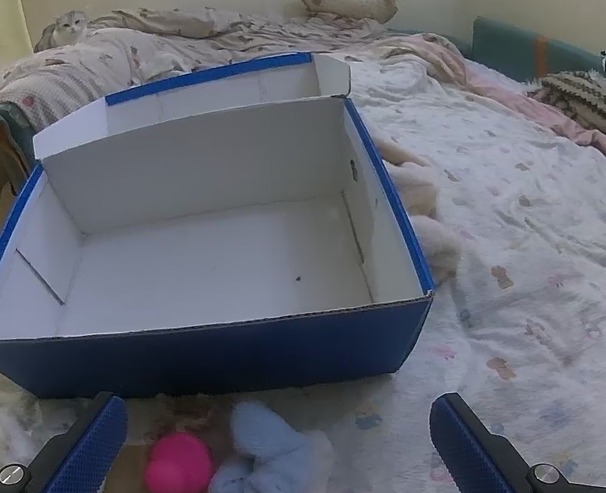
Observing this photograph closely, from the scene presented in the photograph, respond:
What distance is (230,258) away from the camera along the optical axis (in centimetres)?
36.6

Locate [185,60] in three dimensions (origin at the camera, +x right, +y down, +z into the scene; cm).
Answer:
(-40.8, -68.5, 116.8)

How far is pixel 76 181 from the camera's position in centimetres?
35.1

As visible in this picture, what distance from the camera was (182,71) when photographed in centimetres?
108.9

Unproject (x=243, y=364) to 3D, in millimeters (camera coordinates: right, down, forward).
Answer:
(-38, 75, 226)

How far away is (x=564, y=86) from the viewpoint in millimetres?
817

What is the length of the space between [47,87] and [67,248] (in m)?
0.43

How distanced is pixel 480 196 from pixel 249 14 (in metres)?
1.46

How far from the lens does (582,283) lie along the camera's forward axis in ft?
1.07

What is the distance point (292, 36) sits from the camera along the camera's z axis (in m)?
1.34

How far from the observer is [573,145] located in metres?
0.64

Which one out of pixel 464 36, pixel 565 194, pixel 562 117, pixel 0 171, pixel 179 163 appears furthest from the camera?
pixel 464 36

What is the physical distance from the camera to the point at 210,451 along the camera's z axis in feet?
0.76

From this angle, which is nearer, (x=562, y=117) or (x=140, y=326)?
(x=140, y=326)

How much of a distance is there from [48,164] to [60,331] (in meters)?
0.18

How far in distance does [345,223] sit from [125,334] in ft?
0.86

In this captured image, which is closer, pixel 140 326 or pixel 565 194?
pixel 140 326

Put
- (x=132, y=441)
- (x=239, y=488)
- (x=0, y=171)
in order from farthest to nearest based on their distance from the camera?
(x=0, y=171) → (x=132, y=441) → (x=239, y=488)

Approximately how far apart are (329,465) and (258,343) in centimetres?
9.6

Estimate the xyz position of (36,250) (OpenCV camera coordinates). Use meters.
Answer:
(-0.267, -0.005, 0.302)

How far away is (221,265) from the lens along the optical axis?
0.36 meters

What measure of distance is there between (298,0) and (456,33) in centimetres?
81.9

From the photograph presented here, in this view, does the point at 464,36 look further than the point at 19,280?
Yes
